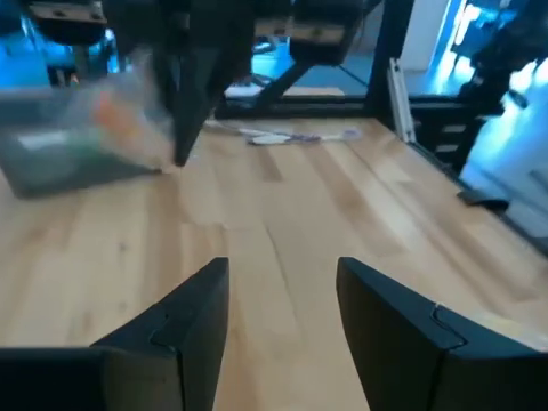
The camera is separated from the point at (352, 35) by 20.0 cm.
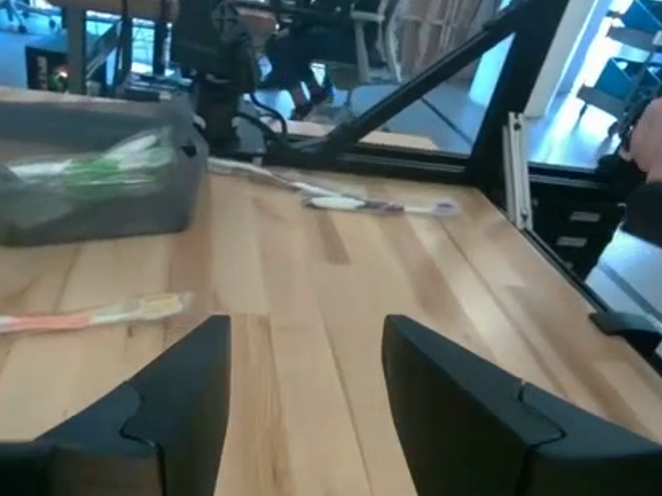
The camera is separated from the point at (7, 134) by 44.2 cm.
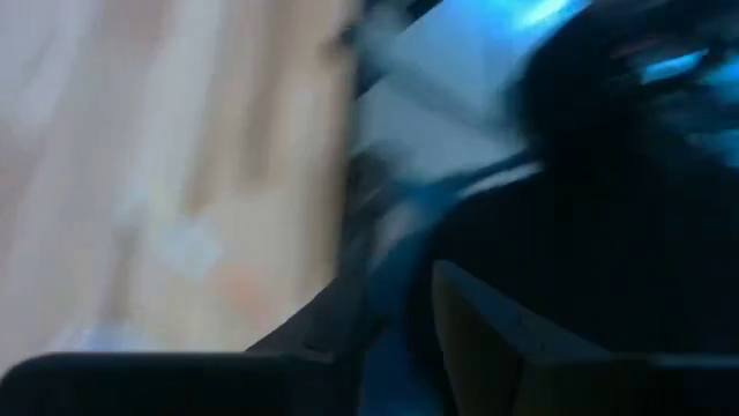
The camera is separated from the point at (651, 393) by 3.6 cm.
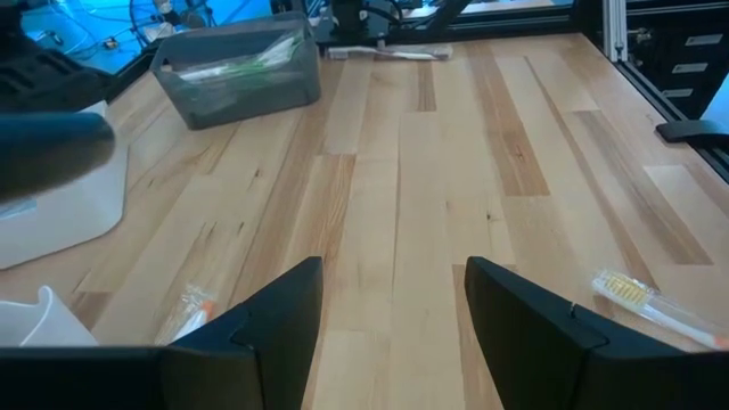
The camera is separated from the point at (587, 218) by 29.4 cm.
